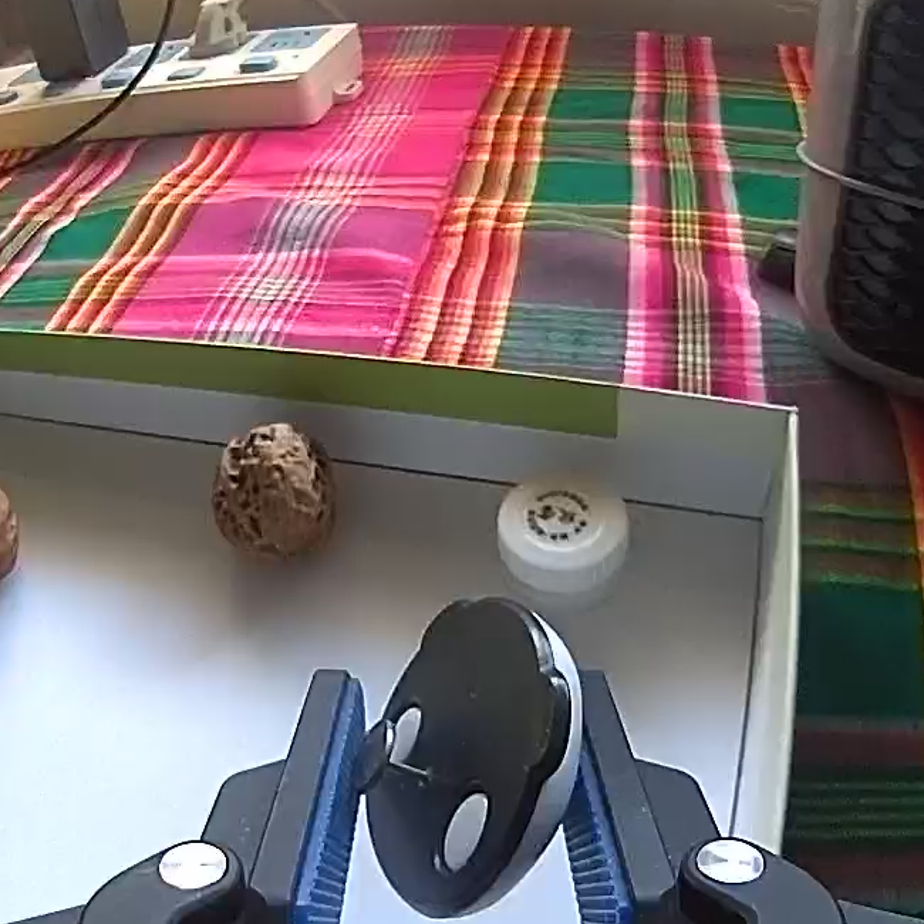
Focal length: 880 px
The vertical direction in the picture that takes the black-and-white disc @ (x=478, y=761) to the bottle cap @ (x=562, y=526) is up.
Pushing the bottle cap @ (x=562, y=526) to the black-and-white disc @ (x=478, y=761) moves it, in depth from the camera, closer
